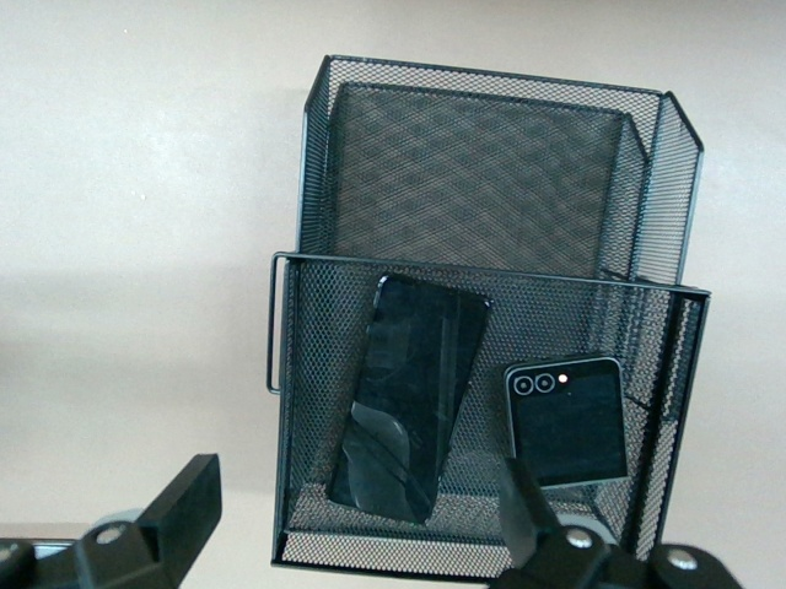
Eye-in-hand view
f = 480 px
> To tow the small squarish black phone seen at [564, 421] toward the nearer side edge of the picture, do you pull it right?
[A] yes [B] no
A
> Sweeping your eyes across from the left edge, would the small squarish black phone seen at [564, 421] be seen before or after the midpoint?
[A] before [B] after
B
